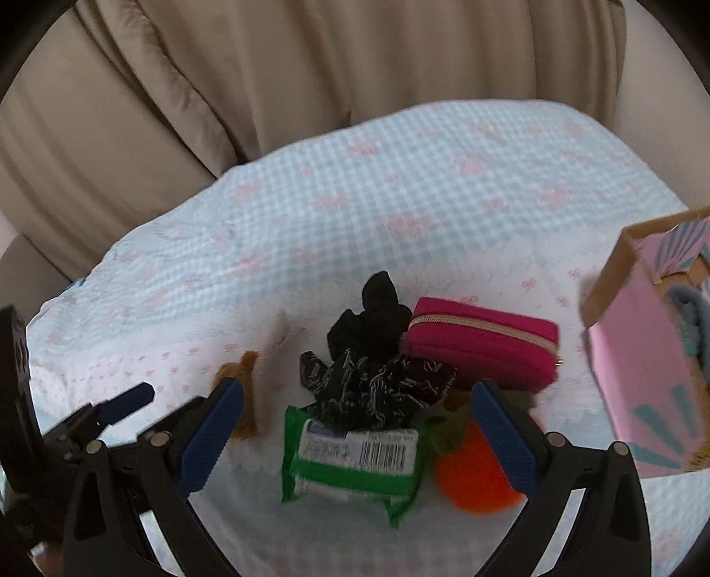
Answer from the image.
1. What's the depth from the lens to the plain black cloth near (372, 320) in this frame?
Roughly 20.4 cm from the viewpoint.
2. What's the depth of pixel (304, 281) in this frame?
Roughly 29.3 cm from the viewpoint.
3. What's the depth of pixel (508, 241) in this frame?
Roughly 24.6 cm from the viewpoint.
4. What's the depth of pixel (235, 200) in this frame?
Roughly 42.1 cm from the viewpoint.
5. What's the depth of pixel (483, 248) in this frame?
Roughly 25.1 cm from the viewpoint.
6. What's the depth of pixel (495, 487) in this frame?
Roughly 11.5 cm from the viewpoint.
